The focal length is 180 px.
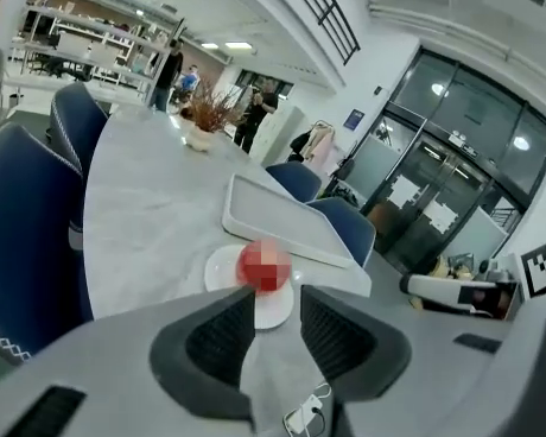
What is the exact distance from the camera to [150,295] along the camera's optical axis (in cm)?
18.2

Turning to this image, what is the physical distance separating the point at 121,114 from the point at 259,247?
2.398 feet

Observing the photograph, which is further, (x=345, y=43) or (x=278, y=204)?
(x=345, y=43)

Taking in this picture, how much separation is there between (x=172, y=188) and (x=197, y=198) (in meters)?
0.059

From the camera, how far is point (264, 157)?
389.3 cm

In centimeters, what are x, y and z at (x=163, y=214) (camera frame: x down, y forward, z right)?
(-0.5, 28.9, -19.3)

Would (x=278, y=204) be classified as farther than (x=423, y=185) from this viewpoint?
No

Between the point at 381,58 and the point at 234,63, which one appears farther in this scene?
the point at 234,63

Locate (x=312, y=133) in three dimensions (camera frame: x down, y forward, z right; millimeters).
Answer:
(-1605, 3111, 749)

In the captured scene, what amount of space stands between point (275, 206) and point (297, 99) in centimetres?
435.3

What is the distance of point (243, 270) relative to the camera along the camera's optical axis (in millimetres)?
244

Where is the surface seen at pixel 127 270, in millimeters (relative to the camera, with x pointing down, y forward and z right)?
(66, 186, -179)

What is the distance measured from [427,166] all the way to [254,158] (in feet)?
11.832

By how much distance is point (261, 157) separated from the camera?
154.90 inches

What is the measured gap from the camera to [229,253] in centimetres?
29.3

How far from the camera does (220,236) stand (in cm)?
32.7

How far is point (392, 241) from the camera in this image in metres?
2.970

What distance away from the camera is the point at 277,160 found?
4.167 meters

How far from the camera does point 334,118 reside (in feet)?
10.648

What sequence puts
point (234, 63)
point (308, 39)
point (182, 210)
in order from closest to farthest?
1. point (182, 210)
2. point (308, 39)
3. point (234, 63)

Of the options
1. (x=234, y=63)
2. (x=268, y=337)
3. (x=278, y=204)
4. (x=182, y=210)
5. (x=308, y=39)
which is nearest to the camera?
(x=268, y=337)

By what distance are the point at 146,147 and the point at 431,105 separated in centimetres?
425.8

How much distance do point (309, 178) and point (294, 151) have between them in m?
2.571
